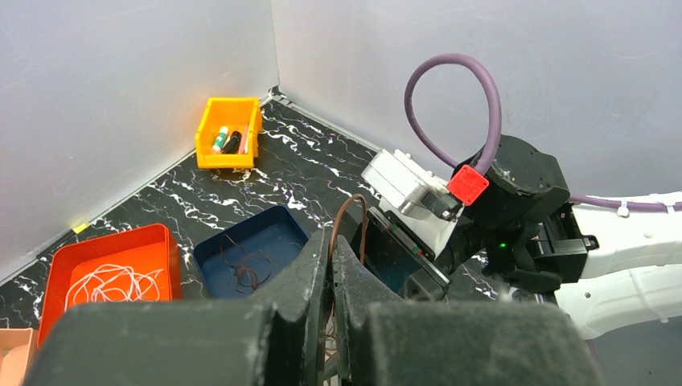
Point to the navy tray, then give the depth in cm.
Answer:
(278,237), 67.2 cm

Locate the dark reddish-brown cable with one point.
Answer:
(337, 219)

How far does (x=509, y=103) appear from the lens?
60.7 centimetres

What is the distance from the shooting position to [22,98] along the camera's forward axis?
529 millimetres

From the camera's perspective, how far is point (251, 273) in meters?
0.62

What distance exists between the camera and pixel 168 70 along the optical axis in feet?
2.29

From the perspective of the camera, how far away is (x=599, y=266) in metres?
0.30

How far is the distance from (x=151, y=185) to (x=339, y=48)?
509mm

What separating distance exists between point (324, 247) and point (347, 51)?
72.0 centimetres

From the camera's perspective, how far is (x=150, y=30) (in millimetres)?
634

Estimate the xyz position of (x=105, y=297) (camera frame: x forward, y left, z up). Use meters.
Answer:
(0.578, 0.385, -0.171)

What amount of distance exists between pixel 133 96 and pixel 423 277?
67.1 cm

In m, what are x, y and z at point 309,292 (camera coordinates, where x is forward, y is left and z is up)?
(0.080, 0.006, -0.022)

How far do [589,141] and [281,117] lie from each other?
0.66 meters

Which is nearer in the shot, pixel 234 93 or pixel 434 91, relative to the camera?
pixel 434 91

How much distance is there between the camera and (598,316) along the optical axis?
1.322 ft

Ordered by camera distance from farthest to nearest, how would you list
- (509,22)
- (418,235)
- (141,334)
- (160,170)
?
(160,170) > (509,22) > (418,235) > (141,334)

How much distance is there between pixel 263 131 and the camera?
0.87 m

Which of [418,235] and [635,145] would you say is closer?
[418,235]
